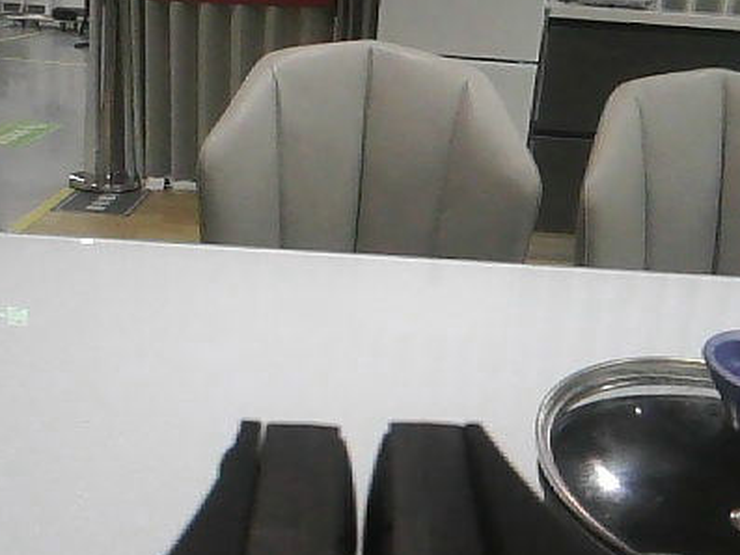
Input: At what distance from the camera does the point at (x=360, y=207) appear (centimeters)?
Output: 139.0 centimeters
Input: Which object has the greater depth, the point at (x=112, y=442) or the point at (x=308, y=334)?
Output: the point at (x=308, y=334)
Input: What's the distance from my viewpoint to the point at (x=301, y=220) (centimeters)?
Output: 135.7 centimeters
Input: Find the depth of the point at (x=528, y=503). Use centimeters.
Output: 10.1 centimeters
Input: At what distance from the camera does the point at (x=129, y=459) appear (centimeters)?
Output: 51.3 centimeters
